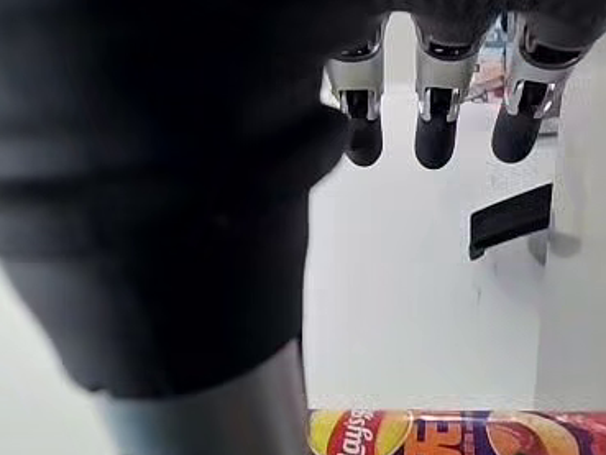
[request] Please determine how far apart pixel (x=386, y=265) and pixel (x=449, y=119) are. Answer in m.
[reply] Roughly 0.923m.
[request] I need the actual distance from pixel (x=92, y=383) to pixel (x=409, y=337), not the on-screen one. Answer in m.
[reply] Roughly 0.915m.
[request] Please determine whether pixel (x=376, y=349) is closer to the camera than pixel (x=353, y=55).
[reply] No.
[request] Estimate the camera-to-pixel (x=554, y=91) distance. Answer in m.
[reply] Roughly 0.145m.
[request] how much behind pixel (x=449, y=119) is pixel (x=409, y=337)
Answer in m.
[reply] Roughly 0.749m.
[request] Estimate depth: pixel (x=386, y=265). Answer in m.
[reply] Roughly 1.092m.
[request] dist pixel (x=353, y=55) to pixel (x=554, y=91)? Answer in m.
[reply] Roughly 0.062m.
